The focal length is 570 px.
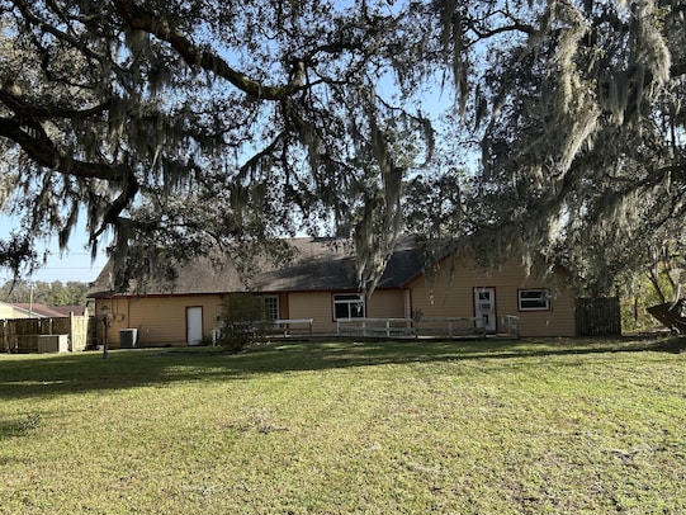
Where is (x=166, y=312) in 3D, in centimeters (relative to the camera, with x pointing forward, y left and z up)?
(2371, 737, -231)

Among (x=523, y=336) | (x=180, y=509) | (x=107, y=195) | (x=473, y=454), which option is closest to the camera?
(x=180, y=509)

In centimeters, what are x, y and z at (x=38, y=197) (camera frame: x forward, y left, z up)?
(1095, 591, 117)

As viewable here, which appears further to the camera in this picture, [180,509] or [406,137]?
[406,137]

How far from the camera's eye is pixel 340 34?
8996 mm

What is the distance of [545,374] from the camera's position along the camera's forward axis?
9987 millimetres

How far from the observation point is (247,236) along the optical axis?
12491 millimetres

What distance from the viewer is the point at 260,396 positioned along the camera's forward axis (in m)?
8.55

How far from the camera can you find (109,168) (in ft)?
28.9

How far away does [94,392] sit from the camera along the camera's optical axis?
9483mm

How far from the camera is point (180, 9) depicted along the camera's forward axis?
8176 mm

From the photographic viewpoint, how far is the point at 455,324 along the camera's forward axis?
21670mm

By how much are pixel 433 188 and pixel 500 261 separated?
3.07 metres

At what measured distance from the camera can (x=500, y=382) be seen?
9.35 meters

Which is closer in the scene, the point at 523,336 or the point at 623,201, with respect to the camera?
the point at 623,201

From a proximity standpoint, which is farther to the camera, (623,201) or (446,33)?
(623,201)

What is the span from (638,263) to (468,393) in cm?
1159

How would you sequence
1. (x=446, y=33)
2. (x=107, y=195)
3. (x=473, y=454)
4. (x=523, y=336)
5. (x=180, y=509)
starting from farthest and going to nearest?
1. (x=523, y=336)
2. (x=107, y=195)
3. (x=446, y=33)
4. (x=473, y=454)
5. (x=180, y=509)

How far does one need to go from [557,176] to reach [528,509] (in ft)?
34.8

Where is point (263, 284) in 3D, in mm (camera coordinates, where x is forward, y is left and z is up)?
(23371, 3275, -1117)

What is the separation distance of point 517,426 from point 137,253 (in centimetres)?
795

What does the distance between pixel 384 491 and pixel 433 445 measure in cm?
135

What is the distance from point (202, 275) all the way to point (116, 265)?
45.0 ft
